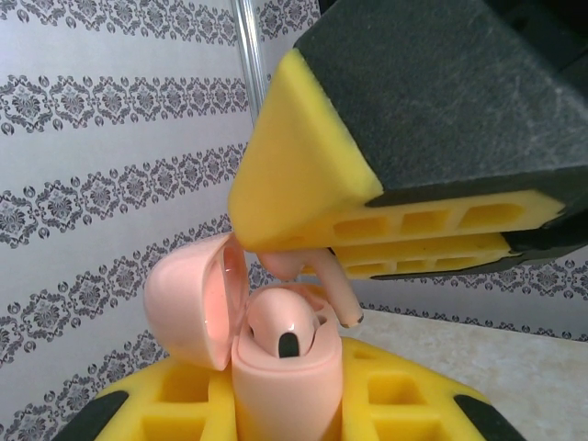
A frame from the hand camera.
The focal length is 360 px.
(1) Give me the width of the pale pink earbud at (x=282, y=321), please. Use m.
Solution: Close to 0.014m.
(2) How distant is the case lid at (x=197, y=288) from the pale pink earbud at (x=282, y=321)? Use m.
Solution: That's roughly 0.016m.
